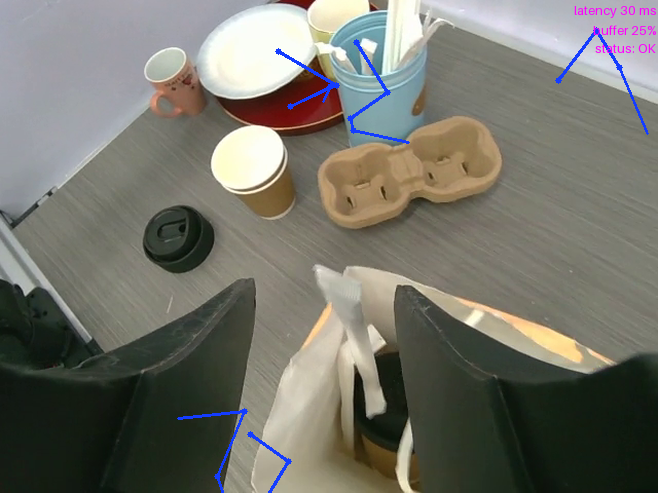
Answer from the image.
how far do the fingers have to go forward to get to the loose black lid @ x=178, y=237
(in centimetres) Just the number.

25.7

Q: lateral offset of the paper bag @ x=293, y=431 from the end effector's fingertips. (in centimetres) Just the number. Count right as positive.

-1.6

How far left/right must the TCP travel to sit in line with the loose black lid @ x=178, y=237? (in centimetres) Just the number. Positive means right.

-19.4

